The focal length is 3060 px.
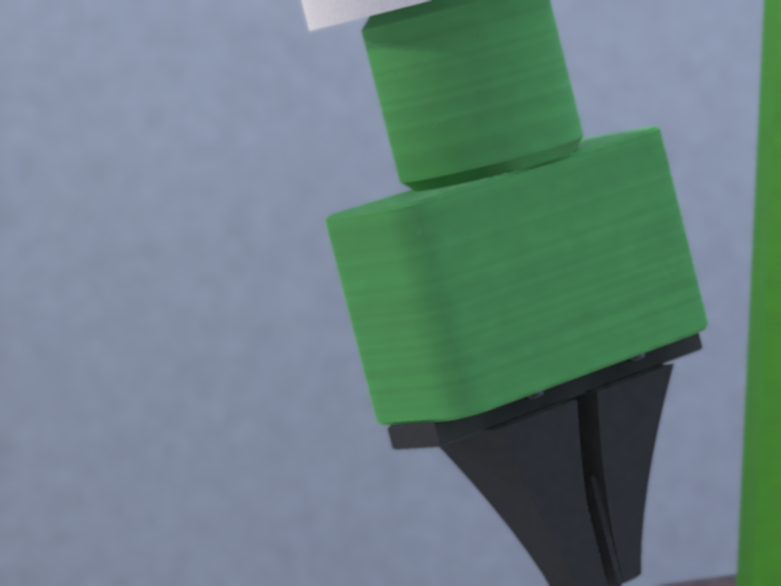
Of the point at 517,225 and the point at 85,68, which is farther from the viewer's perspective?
the point at 85,68

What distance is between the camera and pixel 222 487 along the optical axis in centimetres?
411.3

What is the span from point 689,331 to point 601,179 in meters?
0.046

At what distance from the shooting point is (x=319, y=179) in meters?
4.146

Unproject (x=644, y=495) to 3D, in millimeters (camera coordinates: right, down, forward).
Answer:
(63, 50, 761)

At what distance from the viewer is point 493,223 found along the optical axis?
0.723 m

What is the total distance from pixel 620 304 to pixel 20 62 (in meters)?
3.165

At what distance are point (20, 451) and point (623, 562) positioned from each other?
321.2cm

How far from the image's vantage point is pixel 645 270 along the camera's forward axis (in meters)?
0.750

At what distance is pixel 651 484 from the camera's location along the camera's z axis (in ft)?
15.002

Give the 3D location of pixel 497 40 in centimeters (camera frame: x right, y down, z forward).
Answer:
(2.5, -6.0, 72.4)

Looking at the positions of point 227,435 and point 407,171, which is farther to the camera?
point 227,435

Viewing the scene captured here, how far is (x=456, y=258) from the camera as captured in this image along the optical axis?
2.347 ft

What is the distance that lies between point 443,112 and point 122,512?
3334 mm

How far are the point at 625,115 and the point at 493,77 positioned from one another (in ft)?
12.299

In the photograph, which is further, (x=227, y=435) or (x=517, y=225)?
(x=227, y=435)

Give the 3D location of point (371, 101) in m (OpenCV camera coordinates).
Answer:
(-0.026, -0.262, 4.181)

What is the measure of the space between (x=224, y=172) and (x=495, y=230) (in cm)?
334.3

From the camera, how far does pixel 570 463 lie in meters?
0.744

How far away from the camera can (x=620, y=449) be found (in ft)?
2.475

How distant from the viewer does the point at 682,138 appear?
14.847 ft
